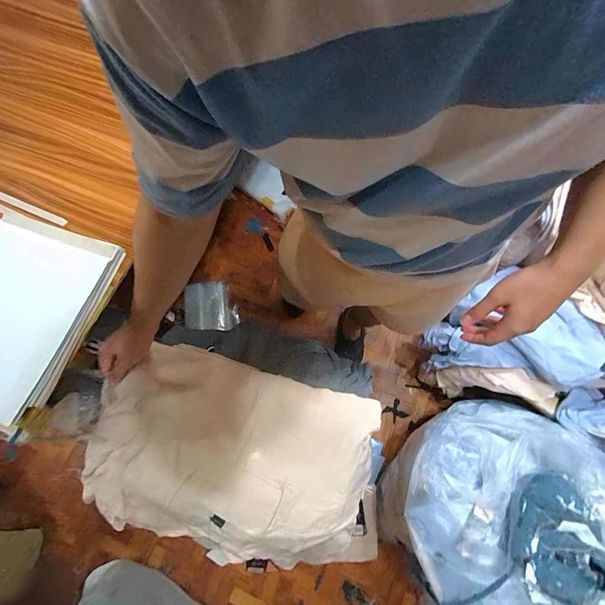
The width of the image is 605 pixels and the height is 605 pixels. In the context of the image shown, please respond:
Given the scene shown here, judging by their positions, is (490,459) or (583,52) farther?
(490,459)

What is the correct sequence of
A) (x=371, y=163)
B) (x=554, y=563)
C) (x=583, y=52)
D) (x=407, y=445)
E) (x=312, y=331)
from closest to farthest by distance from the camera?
(x=583, y=52), (x=371, y=163), (x=554, y=563), (x=407, y=445), (x=312, y=331)

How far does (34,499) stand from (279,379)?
42.11 inches

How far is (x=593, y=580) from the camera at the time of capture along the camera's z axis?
1.803 feet

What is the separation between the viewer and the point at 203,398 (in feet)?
2.184

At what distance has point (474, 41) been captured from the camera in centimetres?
16.9

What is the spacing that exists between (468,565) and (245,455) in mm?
519

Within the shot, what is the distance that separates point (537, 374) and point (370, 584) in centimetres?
87.4

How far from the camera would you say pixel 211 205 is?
373mm

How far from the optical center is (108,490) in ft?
1.986

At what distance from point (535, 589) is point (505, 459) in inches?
8.63

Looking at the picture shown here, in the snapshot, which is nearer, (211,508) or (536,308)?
(536,308)

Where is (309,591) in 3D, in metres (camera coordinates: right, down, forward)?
(0.024, 0.948, 1.045)

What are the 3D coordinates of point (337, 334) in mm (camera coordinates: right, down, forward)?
(142, 133, 1299)

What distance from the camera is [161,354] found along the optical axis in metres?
0.668

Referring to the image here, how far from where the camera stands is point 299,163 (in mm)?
283

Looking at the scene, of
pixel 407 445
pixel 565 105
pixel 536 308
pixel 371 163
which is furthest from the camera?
pixel 407 445

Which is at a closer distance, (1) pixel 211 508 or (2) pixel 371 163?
(2) pixel 371 163

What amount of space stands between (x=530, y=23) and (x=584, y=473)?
838 millimetres

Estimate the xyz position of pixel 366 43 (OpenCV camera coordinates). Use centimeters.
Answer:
(3.6, -14.5, 17.8)

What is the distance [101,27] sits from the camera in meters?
0.196

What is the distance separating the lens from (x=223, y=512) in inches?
23.55

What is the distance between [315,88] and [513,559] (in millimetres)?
855
